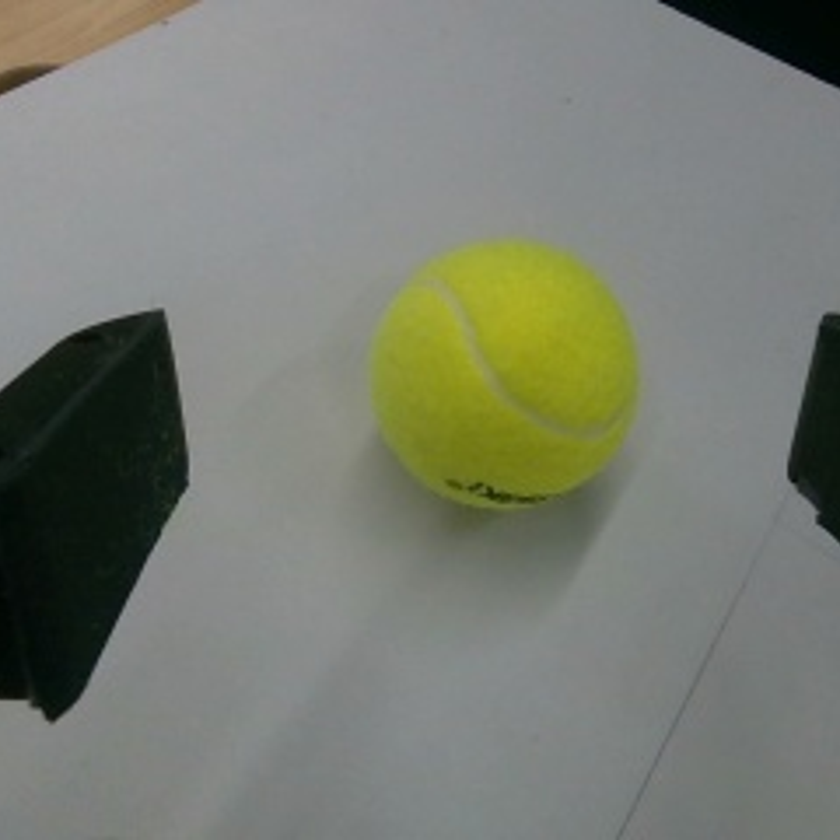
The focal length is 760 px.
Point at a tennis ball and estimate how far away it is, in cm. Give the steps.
Position in the image: (505, 348)
Endpoints: (504, 239), (504, 509)
Size in the image = 509 − 239 = 270 px
Actual size ≈ 6.2 cm
Distance = focal length × actual size / size in the image = 760 × 6.2 / 270 = 17.5 cm
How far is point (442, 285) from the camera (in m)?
0.17
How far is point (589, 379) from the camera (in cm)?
16.3
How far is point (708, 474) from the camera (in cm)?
22.4
